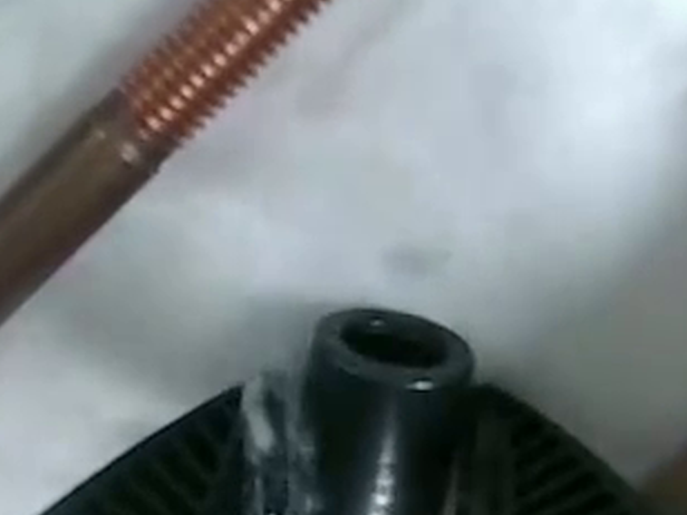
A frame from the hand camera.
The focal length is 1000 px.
<question>Work out how far the black sleeve located at (371, 489) is from the camera's viewpoint. I need it in cm. No need to be exact. Format: JSON</question>
<answer>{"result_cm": 11}</answer>
<question>What's the range from the camera to the surface at (288, 139) in cm? No need to be exact. Format: JSON</question>
<answer>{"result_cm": 11}</answer>
<question>What's the distance to the copper bolt located at (61, 215) from the camera position in cm? No need to be exact. Format: JSON</question>
<answer>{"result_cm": 10}</answer>
<question>Find the distance between the surface at (195, 117) and the camera. I need it in cm. No need to be exact. Format: JSON</question>
<answer>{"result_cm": 10}</answer>
<question>Given 20 centimetres, is the surface at (163, 449) nearer the camera than that? Format: JSON</question>
<answer>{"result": true}</answer>
<question>Estimate the distance from the camera to the surface at (536, 302). I need it in cm. No need to be exact. Format: JSON</question>
<answer>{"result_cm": 11}</answer>
